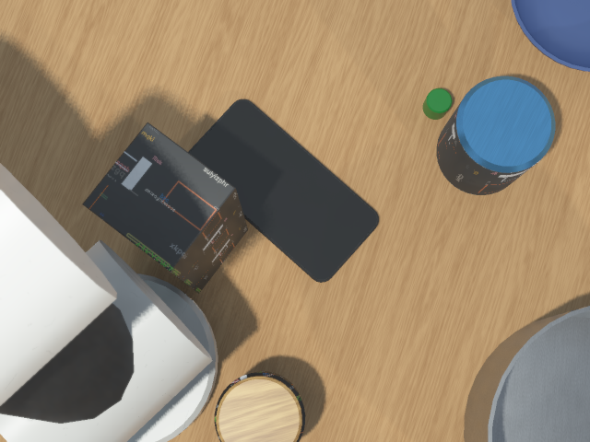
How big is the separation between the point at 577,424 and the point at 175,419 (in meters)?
0.325

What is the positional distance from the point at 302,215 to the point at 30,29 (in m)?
0.286

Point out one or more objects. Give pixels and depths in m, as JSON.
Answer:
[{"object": "can", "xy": [495, 135], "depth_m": 0.746}, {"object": "box", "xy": [171, 207], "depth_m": 0.638}]

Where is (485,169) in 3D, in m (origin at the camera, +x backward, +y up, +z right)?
(-0.752, 0.038, 0.142)

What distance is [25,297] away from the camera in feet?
1.268

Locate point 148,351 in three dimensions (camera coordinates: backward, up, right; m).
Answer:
(-0.604, -0.078, -0.087)

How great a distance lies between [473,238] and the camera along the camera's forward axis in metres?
0.846

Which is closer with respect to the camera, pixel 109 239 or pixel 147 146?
pixel 147 146

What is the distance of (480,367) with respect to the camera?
832mm

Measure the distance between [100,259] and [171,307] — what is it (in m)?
0.189

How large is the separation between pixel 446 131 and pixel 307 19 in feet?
0.547

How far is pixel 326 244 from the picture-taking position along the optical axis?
2.744ft

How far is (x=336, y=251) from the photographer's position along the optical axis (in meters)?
0.836

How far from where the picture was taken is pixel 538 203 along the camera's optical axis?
851 millimetres

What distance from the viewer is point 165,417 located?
79.0cm

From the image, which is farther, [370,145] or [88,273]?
[370,145]

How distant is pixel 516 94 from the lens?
0.751 meters
